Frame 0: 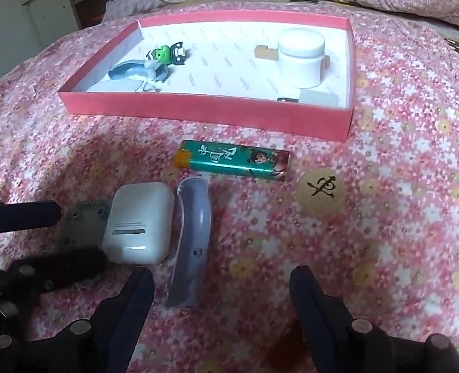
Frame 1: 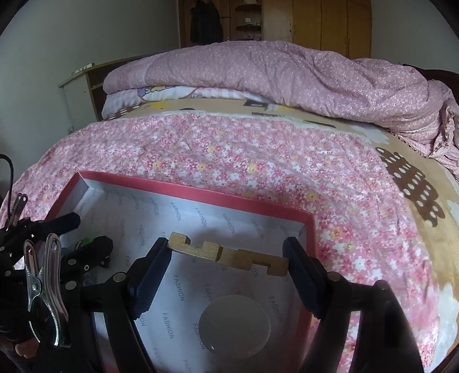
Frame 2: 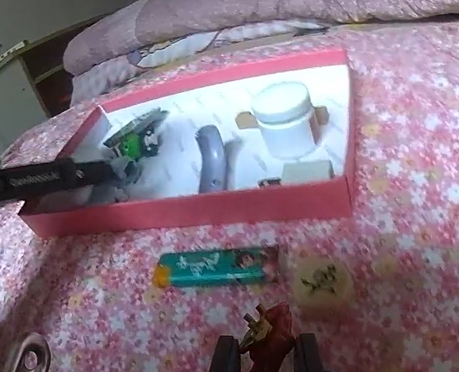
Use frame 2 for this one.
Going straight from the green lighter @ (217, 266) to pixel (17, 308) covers 18.9 cm.
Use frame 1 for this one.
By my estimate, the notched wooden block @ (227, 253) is 10.2 cm from the camera.
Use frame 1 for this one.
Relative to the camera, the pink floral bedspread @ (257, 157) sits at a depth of 26.1 cm.
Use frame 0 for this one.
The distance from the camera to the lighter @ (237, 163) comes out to 18.7 cm.
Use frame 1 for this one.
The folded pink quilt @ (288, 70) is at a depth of 48.7 cm.
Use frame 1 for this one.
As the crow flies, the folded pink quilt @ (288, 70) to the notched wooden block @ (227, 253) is 59.5 cm.
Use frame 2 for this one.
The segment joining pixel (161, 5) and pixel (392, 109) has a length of 78.6 cm.
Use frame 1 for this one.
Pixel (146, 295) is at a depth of 6.7 cm.
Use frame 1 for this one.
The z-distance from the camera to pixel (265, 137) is 33.3 cm.
